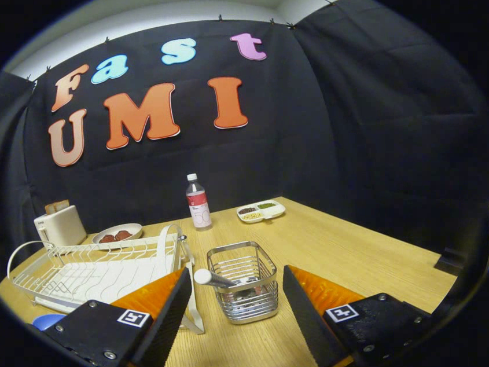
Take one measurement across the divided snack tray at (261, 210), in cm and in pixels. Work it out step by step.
True size ≈ 15.1 cm
Edge pixels: (238, 217), (283, 206)
Size in pixels = √((283 − 238)² + (217 − 206)²) = 46 px
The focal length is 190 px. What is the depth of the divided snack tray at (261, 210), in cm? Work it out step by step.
Distance from the camera = focal length × true size ÷ size in pixels = 190 × 15.1 ÷ 46 = 62.4 cm
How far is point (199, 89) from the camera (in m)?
0.725
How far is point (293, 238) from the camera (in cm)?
40.4
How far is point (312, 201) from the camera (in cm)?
88.7
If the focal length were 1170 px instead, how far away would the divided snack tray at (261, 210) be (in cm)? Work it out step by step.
Distance from the camera = focal length × true size ÷ size in pixels = 1170 × 15.1 ÷ 46 = 384.1 cm
